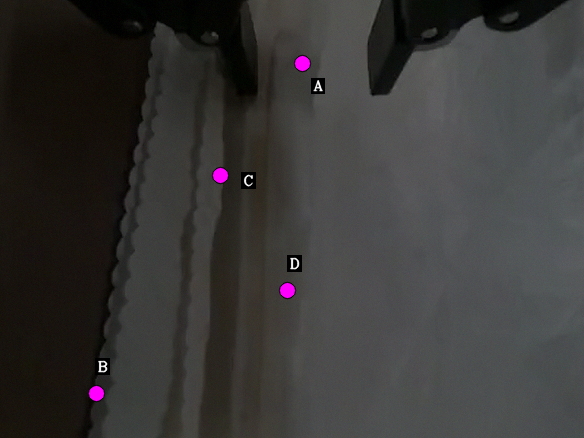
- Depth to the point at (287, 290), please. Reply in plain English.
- The point at (287, 290) sits about 15 cm away.
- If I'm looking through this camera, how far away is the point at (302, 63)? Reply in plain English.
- The camera is 17 cm from the point at (302, 63).
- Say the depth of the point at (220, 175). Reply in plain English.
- It's 14 cm away.
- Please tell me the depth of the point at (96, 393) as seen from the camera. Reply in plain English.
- That's 11 cm.
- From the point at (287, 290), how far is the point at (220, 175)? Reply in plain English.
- ~5 cm
